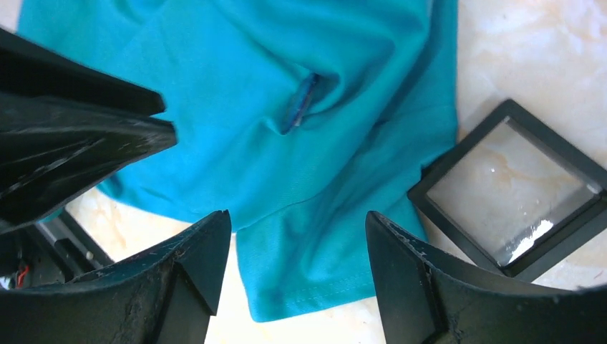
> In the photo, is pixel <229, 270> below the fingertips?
yes
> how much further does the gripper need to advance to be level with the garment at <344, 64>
7.7 cm
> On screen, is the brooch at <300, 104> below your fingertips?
no
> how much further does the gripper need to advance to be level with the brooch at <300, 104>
8.5 cm
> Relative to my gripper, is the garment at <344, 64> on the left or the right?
right
